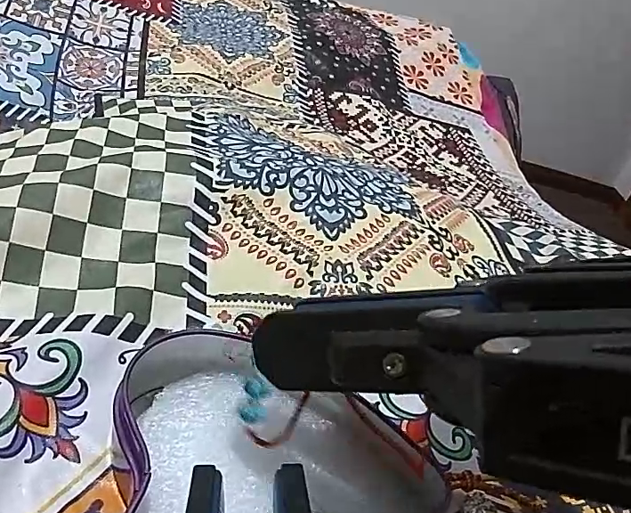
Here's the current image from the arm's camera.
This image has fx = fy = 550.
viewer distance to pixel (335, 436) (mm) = 144
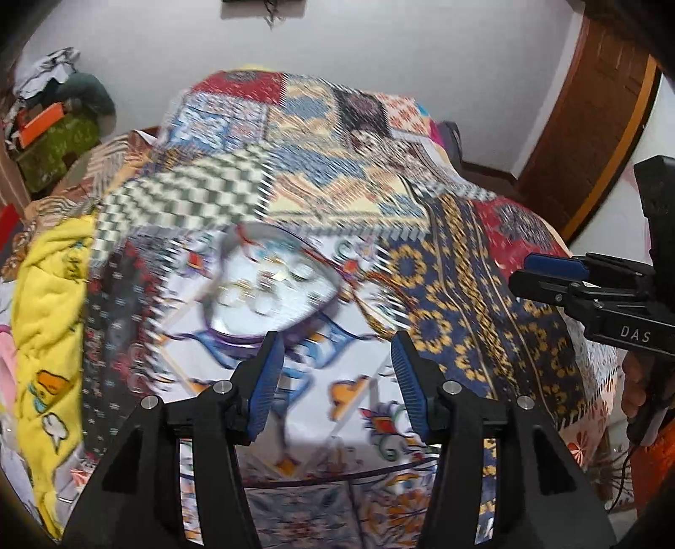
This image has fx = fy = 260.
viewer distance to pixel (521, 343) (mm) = 206
